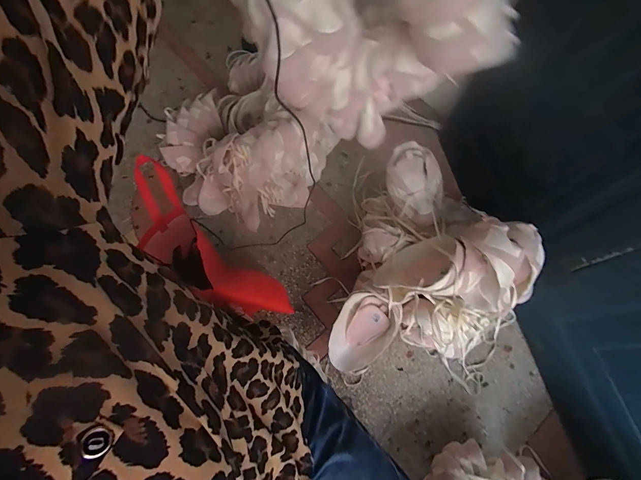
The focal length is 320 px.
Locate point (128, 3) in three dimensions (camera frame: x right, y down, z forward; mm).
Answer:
(-129, -159, 214)

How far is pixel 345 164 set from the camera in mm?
1227

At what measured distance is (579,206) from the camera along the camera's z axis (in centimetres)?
75.3

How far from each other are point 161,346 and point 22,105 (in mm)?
146

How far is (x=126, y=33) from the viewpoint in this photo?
214mm

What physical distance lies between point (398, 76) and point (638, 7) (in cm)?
51.3

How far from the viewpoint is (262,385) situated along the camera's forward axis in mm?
340

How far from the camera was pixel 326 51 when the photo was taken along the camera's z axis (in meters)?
0.54

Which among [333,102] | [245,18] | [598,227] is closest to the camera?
[245,18]

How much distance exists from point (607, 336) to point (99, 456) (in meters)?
1.02

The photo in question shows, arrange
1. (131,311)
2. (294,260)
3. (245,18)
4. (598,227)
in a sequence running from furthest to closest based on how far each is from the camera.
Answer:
1. (294,260)
2. (598,227)
3. (245,18)
4. (131,311)

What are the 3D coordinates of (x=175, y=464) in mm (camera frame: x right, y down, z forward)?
(-78, 122, 173)

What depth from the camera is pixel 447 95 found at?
1.18 m

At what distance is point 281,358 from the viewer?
0.39 m

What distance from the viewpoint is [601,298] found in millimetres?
756

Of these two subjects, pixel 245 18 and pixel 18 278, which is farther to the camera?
pixel 245 18

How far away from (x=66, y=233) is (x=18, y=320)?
0.04 m

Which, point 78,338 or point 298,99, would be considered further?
point 298,99

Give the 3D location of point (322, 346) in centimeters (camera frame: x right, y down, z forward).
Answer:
(0.7, 32.5, 96.9)

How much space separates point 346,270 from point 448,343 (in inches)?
14.79

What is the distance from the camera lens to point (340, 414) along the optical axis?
1.593 ft

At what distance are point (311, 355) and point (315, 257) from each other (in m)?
0.46

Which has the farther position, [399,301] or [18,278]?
[399,301]
